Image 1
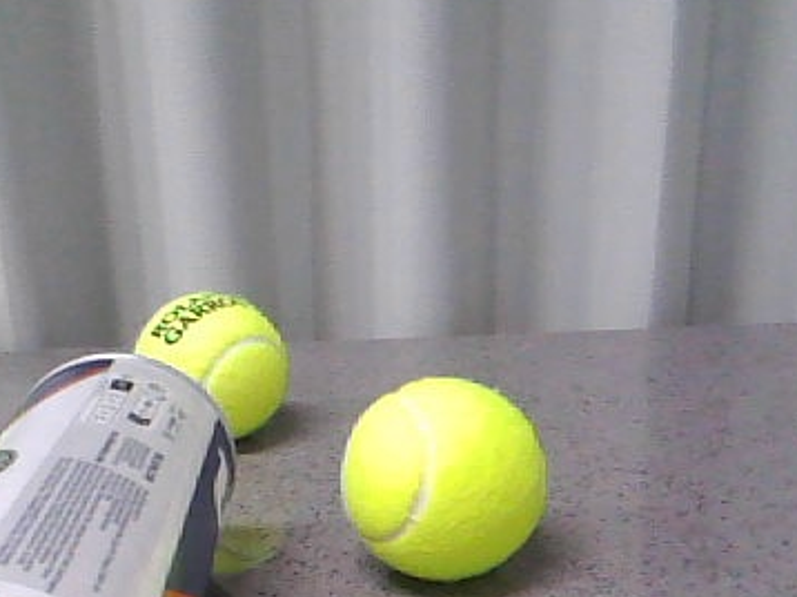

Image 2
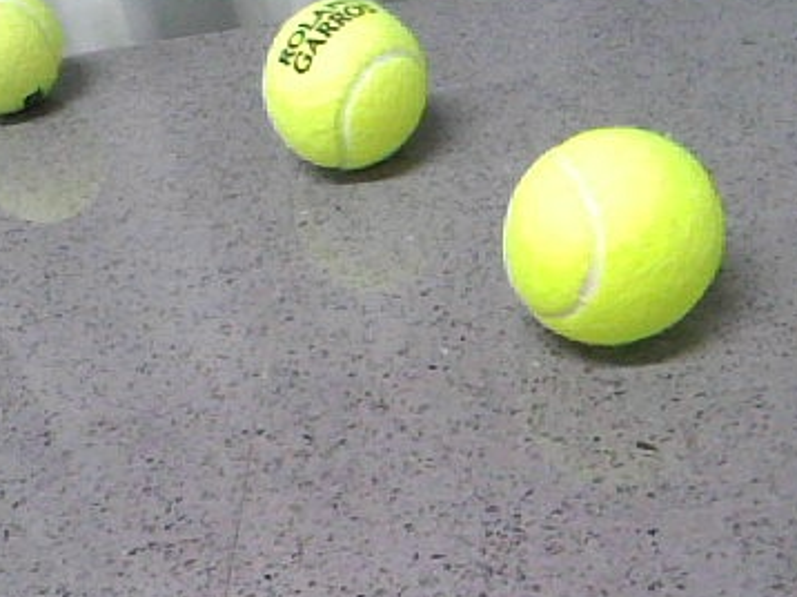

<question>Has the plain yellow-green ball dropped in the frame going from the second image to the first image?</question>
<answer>Yes.</answer>
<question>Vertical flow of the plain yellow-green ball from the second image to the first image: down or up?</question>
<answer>Down.</answer>
